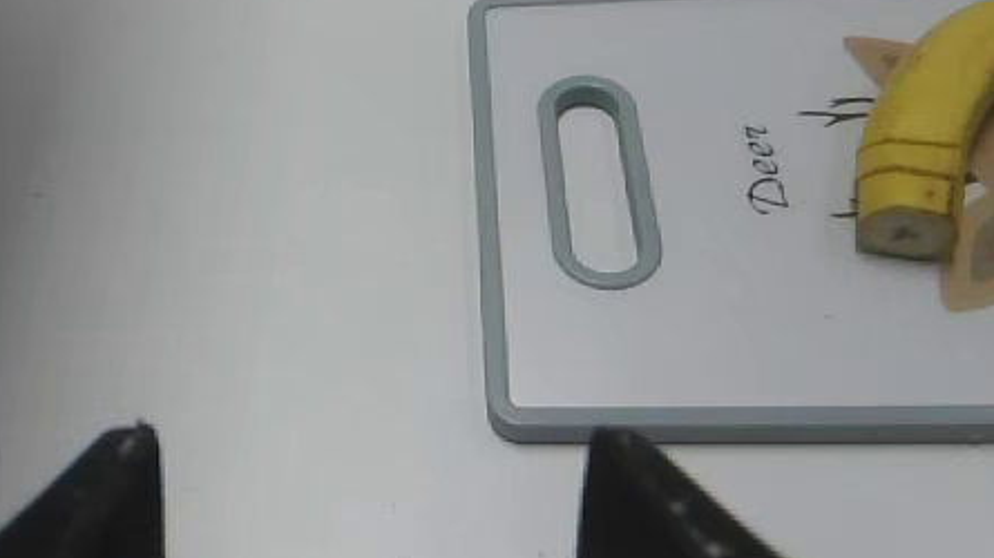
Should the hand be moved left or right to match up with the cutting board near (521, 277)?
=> right
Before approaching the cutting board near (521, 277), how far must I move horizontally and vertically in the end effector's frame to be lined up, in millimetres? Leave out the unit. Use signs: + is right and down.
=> (61, 94)
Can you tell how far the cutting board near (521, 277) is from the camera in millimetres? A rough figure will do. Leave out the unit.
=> 412
